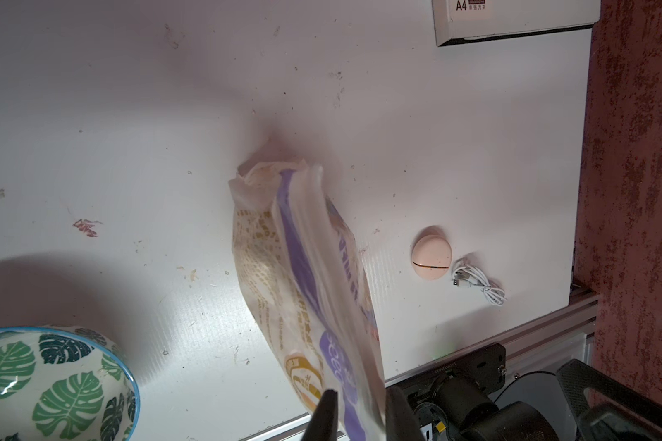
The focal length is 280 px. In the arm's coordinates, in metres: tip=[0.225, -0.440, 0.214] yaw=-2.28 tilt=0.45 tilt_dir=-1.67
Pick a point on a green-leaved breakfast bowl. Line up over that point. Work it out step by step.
Green-leaved breakfast bowl: pixel (52, 385)
Going straight down, the gripper lands at: (288, 255)
Error right in the image ≈ -0.191 m
Error up in the image ≈ -0.080 m
Image right, in the arm's axes = (cos(yaw), sin(yaw)) = (cos(-2.28), sin(-2.28)) = (-0.651, -0.759)
Image up, in the arm's axes = (-sin(yaw), cos(yaw)) = (0.759, -0.651)
Move = error right × image right + error up × image up = -0.191 × (-0.651, -0.759) + (-0.080) × (0.759, -0.651) = (0.064, 0.197) m
Goal = tip + move = (0.225, -0.440) + (0.064, 0.197) = (0.289, -0.243) m
Length of the move = √(0.064² + 0.197²) = 0.207 m
Lined up already (within 0.02 m)? 0.207 ≥ 0.02, so no
